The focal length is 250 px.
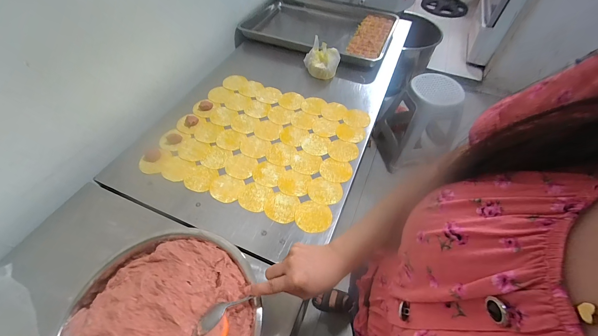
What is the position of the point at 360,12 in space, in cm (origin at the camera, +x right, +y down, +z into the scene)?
(27.3, -68.8, 112.3)

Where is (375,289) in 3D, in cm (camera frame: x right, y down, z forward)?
(10.6, 16.9, 35.3)

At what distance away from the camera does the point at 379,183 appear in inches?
66.11

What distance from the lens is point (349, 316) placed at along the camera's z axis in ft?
3.63

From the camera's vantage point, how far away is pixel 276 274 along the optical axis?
35.1 centimetres

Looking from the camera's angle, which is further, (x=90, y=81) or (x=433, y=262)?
(x=90, y=81)

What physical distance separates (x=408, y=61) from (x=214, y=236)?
1.50 meters

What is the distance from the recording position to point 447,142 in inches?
60.76

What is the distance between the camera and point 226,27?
1545mm

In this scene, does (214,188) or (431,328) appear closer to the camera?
(431,328)

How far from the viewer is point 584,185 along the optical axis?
15.3cm

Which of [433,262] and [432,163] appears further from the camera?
[432,163]

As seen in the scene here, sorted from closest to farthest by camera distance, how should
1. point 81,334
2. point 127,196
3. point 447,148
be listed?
point 81,334 < point 127,196 < point 447,148

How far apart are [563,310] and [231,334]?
34.8cm

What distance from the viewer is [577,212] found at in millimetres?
148

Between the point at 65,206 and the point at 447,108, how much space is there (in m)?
1.57

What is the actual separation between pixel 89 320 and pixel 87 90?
60.7 cm

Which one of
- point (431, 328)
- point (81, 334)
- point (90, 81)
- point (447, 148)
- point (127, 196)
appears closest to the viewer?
point (431, 328)

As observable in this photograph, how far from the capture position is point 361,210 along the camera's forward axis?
166.0 cm

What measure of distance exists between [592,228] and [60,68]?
944 mm

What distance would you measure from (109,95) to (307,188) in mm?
626

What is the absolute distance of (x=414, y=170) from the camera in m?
1.65

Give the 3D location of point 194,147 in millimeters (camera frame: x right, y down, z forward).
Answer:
(-290, -57, 709)
